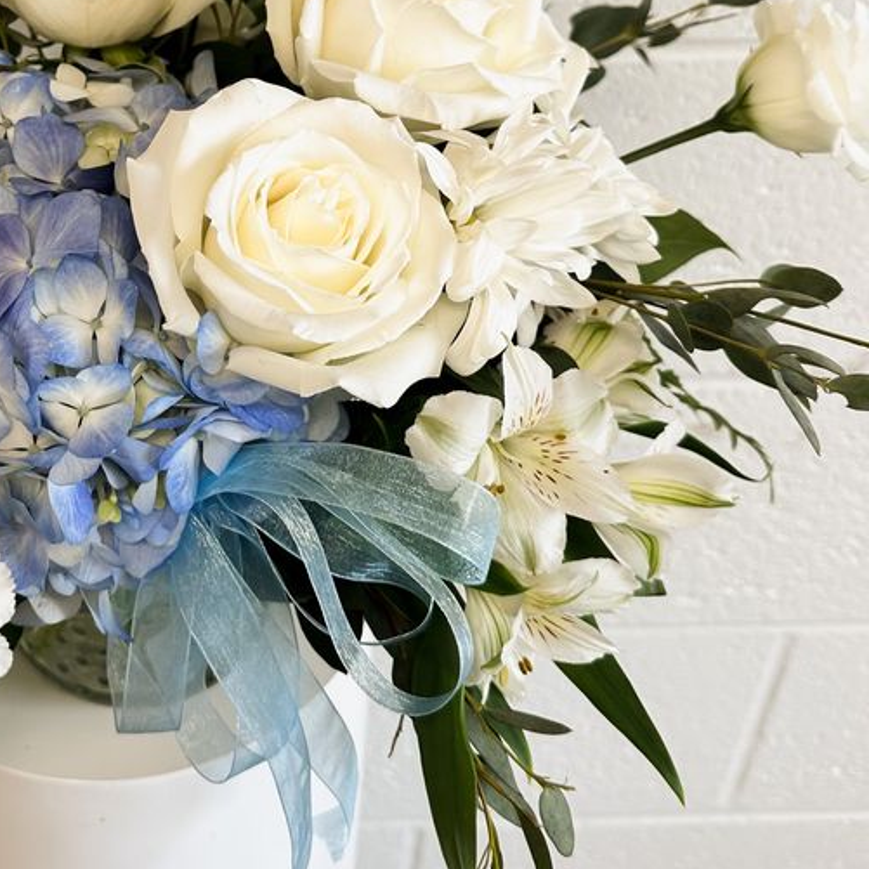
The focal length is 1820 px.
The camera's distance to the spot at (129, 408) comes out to 561 mm.
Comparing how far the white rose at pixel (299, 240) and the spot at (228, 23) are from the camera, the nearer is the white rose at pixel (299, 240).
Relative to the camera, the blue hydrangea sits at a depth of 561 mm.
